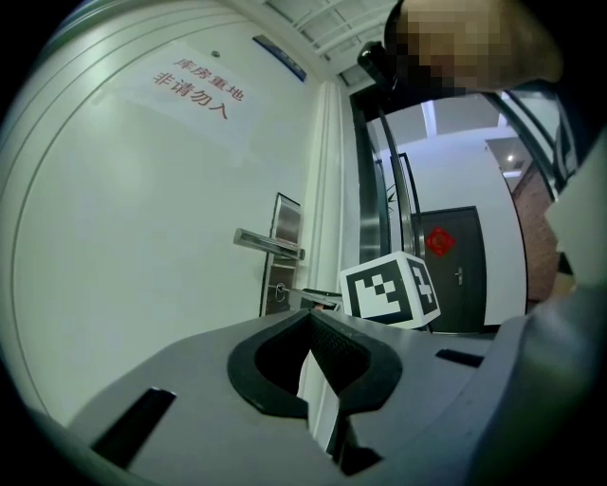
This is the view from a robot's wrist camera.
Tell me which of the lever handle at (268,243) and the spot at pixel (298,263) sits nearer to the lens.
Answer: the lever handle at (268,243)
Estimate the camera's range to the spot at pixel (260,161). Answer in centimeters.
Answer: 26.7 centimeters from the camera.
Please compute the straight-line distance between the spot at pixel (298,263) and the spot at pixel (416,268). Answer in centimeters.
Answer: Estimated: 24.0 centimeters.
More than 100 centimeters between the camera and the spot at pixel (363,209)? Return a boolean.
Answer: False
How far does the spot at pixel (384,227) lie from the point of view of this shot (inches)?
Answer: It's 23.5 inches away.
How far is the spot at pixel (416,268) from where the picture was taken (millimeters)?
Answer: The camera is 113 millimeters from the spot at pixel (416,268).
